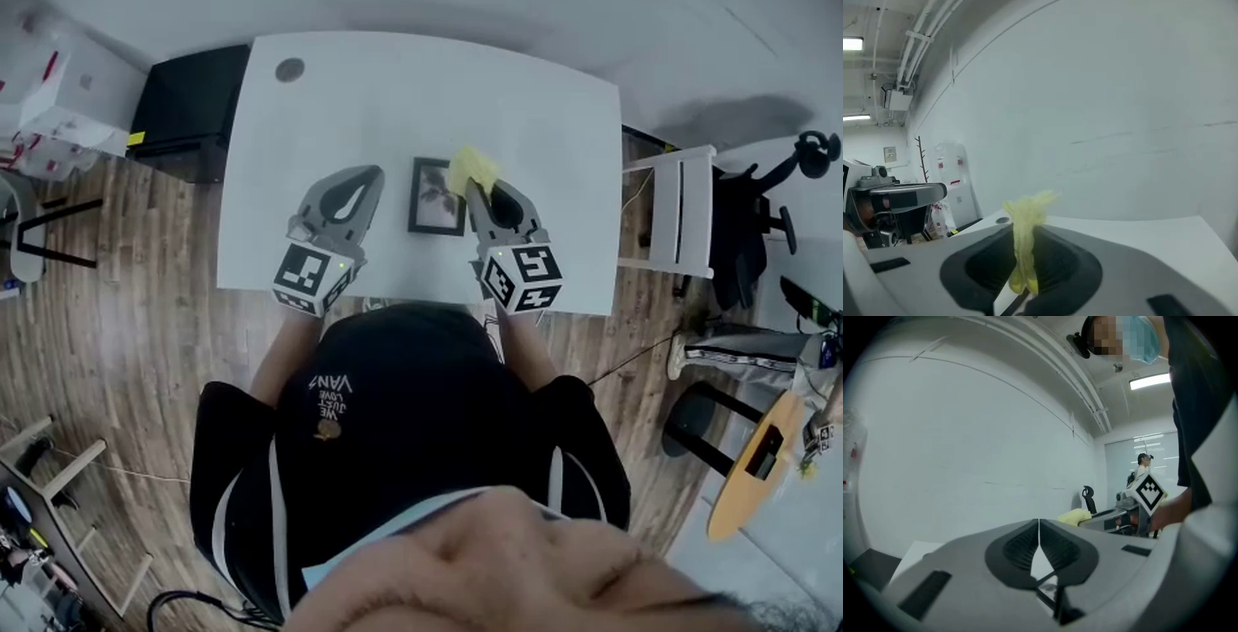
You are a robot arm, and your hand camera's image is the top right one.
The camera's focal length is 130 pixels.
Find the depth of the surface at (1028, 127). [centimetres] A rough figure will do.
About 83 centimetres from the camera.
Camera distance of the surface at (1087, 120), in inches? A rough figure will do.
About 26 inches from the camera.
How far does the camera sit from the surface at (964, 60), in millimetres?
1108 millimetres or so.
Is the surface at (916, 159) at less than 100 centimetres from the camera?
No
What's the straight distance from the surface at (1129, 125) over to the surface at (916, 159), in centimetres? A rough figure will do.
Around 436 centimetres, point to point.
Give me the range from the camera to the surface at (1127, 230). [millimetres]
Somewhere near 336 millimetres.
